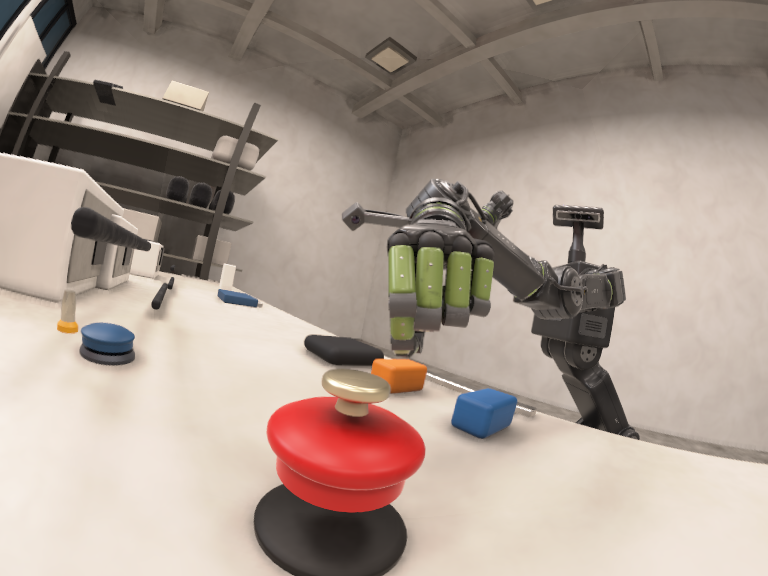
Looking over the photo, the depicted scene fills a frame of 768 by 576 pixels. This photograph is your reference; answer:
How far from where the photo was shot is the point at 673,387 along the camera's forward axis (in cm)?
201.8

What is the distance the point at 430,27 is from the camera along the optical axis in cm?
325.9

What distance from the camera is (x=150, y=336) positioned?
50.6 cm

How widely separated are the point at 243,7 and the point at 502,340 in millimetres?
6437

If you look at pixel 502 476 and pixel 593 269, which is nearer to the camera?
pixel 502 476

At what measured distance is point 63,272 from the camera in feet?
1.446

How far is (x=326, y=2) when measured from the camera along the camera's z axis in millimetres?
2917

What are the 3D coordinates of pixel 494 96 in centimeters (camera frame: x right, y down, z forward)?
(215.2, -372.9, 459.0)

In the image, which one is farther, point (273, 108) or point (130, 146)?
point (273, 108)

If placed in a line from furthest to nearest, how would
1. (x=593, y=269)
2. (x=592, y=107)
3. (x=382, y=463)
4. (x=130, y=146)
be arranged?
(x=592, y=107) → (x=130, y=146) → (x=593, y=269) → (x=382, y=463)

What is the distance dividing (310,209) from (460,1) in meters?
4.470

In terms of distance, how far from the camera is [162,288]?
36.64 inches

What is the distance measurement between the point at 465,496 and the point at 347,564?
6.38 inches

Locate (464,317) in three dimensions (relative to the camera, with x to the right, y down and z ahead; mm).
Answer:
(51, 19, 179)

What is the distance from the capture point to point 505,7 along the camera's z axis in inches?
97.90

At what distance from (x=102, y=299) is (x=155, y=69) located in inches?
212.17

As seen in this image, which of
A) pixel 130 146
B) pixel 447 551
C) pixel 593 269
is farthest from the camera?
pixel 130 146

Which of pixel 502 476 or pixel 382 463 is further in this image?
pixel 502 476

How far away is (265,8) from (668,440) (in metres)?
7.480

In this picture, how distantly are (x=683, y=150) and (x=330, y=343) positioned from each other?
4665 mm

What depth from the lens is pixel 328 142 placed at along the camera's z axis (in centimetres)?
540.2

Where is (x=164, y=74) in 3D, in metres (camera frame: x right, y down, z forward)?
(-3.796, -3.693, 3.085)

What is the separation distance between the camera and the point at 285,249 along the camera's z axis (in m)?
5.118
